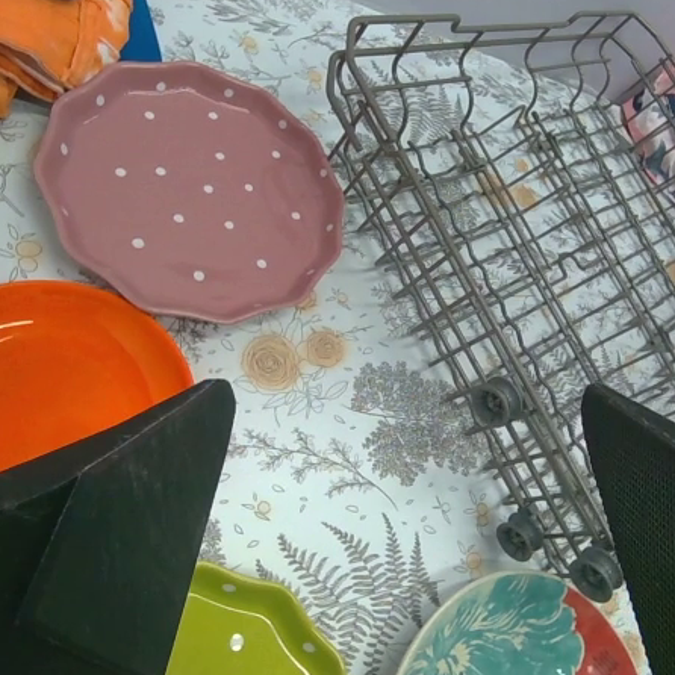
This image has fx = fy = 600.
Q1. If you had to point to where the orange plate seen at (x=46, y=362) is, would you point left or right of centre?
A1. left

Q2. Sweeping your eyes across from the left edge, would the orange plate seen at (x=46, y=362) be seen after or before the midpoint?
A2. before

